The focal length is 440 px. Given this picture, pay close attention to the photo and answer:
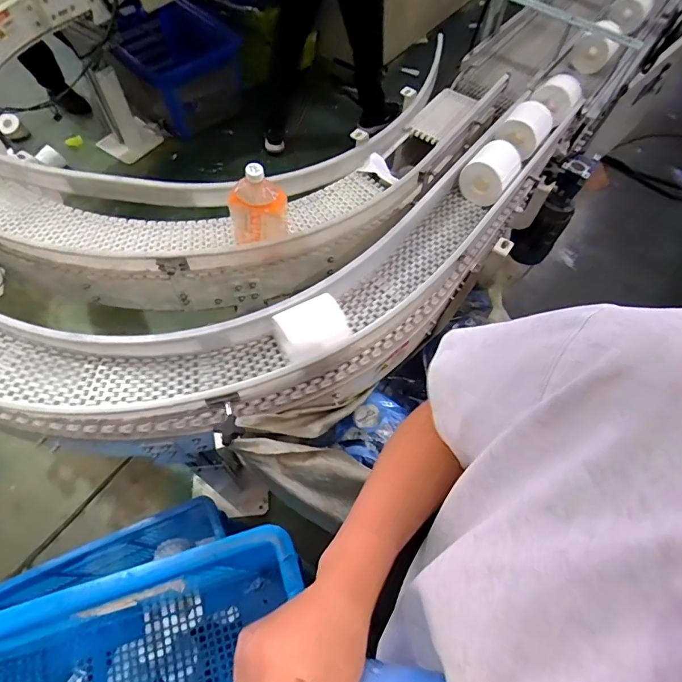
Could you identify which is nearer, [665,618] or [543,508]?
[665,618]

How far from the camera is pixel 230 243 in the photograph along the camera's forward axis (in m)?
0.941

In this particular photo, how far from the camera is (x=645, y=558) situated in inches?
7.48

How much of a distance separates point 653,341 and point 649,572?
0.104 metres

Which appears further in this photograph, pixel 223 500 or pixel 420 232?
pixel 223 500

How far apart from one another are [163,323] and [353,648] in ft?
5.097

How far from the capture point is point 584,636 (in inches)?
7.89

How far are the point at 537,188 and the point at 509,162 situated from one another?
103 millimetres

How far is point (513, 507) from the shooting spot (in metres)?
0.262

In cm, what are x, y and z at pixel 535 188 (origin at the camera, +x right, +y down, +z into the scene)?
(46.4, -36.5, 104.2)

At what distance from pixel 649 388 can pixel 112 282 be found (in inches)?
37.85

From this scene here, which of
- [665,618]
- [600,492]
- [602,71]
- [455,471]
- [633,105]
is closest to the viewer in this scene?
[665,618]

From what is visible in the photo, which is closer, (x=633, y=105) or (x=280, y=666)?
(x=280, y=666)

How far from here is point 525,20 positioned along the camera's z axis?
4.155ft

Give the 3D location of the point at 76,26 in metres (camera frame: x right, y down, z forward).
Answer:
(-0.980, -1.165, 1.620)

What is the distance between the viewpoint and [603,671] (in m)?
0.188

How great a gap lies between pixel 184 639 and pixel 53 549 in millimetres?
752

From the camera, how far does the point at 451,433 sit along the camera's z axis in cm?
38.4

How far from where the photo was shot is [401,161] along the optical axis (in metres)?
1.223

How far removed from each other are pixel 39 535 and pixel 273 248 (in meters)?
1.206

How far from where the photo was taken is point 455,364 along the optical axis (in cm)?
37.9

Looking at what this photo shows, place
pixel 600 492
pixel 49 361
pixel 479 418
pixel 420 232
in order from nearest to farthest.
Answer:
pixel 600 492 → pixel 479 418 → pixel 49 361 → pixel 420 232

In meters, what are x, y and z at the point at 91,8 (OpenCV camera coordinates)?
(-0.898, -1.195, 1.568)
